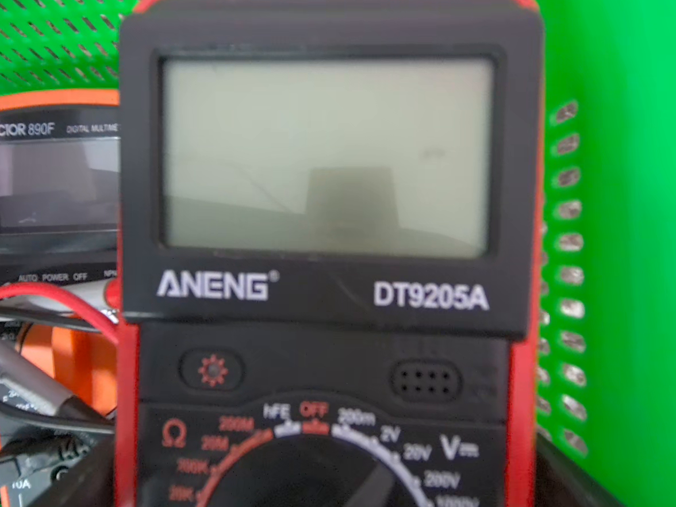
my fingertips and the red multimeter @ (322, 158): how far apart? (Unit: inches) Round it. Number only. 3
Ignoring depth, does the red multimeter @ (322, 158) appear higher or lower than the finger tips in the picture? higher
